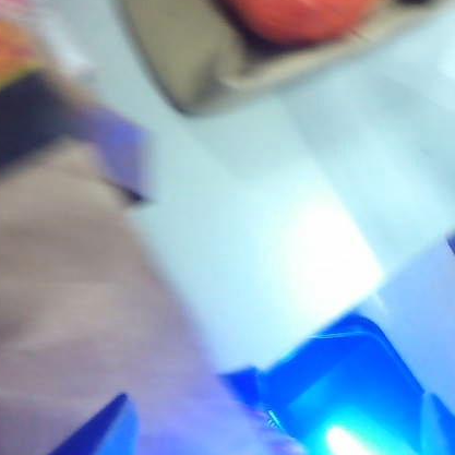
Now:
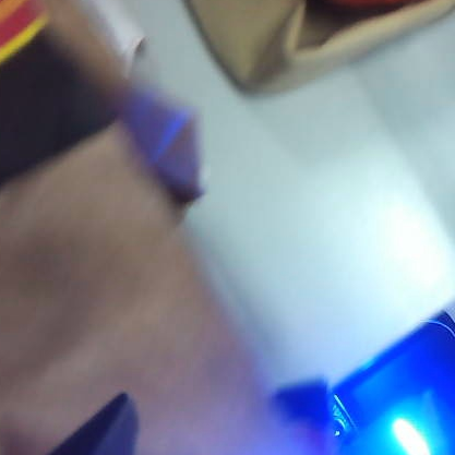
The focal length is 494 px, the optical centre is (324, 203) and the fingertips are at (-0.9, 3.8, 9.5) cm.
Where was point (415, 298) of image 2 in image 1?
[334, 292]
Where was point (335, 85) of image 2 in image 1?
[263, 109]
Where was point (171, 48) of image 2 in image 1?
[117, 74]
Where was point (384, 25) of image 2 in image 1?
[306, 60]
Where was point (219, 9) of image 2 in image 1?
[162, 42]
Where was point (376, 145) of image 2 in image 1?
[300, 161]
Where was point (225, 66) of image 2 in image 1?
[167, 91]
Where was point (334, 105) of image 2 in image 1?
[263, 126]
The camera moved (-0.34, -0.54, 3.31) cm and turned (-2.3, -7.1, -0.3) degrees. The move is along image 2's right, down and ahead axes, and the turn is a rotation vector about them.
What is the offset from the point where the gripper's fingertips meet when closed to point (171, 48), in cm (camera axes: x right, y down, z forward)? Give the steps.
Same point in image 1: (117, 74)
Lens distortion: small
With the camera's turn undone = (117, 74) rotated by (2.3, 7.1, 0.3) degrees = (185, 58)
Disparity in x = 185 − 171 = 14 px
Pixels from centre = 185 − 324 = -139 px
Depth = (focal length × move right − pixels from centre × move ahead) / disparity = (494 × (-0.34) − (-139) × 3.31) / 14 = (-167.96 − (-460.09)) / 14 = 292.13 / 14 = 20.9 cm
Right of the camera = (x − centre x) × depth / focal length = (171 − 324) × 20.9 / 494 = -6.5 cm
Down from the camera = (y − centre y) × depth / focal length = (48 − 203) × 20.9 / 494 = -6.6 cm
From the fingertips = (right, down, depth) − fingertips = (-6.5, -6.6, 20.9) − (-0.9, 3.8, 9.5) = (-5.6, -10.4, 11.4) cm
Between the fingers? no
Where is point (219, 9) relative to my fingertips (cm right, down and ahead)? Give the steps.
Same point in image 1: (162, 42)
Lens distortion: small
With the camera's turn undone = (162, 42) rotated by (2.3, 7.1, 0.3) degrees = (227, 25)
Disparity in y = 25 − 9 = 16 px
Pixels from centre = 25 − 203 = -178 px
Depth = (focal length × move down − pixels from centre × move ahead) / disparity = (494 × (-0.54) − (-178) × 3.31) / 16 = (-266.76 − (-589.18)) / 16 = 322.42 / 16 = 20.2 cm
Right of the camera = (x − centre x) × depth / focal length = (219 − 324) × 20.2 / 494 = -4.3 cm
Down from the camera = (y − centre y) × depth / focal length = (9 − 203) × 20.2 / 494 = -7.9 cm
From the fingertips = (right, down, depth) − fingertips = (-4.3, -7.9, 20.2) − (-0.9, 3.8, 9.5) = (-3.4, -11.7, 10.7) cm
Between the fingers? no
